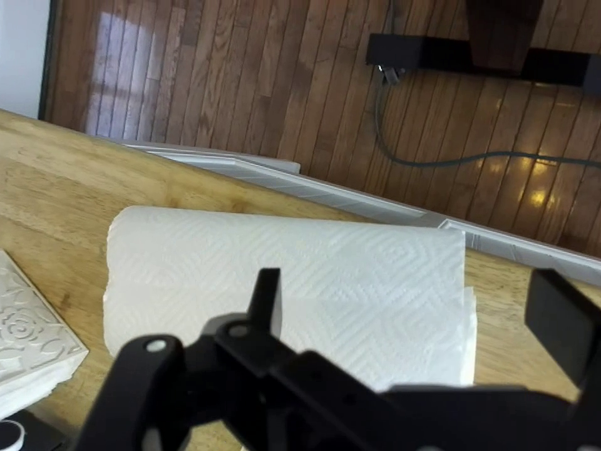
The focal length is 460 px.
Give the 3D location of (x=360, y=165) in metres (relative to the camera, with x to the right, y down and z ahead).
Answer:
(0.186, -0.188, 1.420)

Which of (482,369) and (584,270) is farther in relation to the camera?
(584,270)

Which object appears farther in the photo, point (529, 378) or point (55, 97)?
point (55, 97)

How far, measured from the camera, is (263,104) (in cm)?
153.3

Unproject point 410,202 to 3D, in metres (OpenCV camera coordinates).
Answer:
(0.335, -0.071, 1.376)

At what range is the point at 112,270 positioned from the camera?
15.23 inches

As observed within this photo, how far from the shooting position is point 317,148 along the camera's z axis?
1.471 meters

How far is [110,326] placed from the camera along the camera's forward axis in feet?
1.261

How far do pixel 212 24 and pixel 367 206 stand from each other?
1131 mm

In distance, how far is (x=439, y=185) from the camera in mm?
1331

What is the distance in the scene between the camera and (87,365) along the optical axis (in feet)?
1.631

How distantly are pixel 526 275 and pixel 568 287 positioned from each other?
0.681 feet

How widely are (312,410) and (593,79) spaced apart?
4.128 ft

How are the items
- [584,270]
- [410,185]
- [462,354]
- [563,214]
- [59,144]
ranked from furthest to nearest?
1. [410,185]
2. [563,214]
3. [584,270]
4. [59,144]
5. [462,354]

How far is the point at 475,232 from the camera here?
2.508 ft

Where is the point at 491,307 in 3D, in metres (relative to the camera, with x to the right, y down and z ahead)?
(0.142, 0.061, 0.336)

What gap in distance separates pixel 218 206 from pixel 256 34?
49.64 inches

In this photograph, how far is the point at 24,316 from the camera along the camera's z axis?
481 millimetres

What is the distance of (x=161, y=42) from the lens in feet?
5.509

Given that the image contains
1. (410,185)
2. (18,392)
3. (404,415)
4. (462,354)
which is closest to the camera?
(404,415)

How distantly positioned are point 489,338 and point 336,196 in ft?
1.580

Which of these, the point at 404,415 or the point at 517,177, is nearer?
the point at 404,415
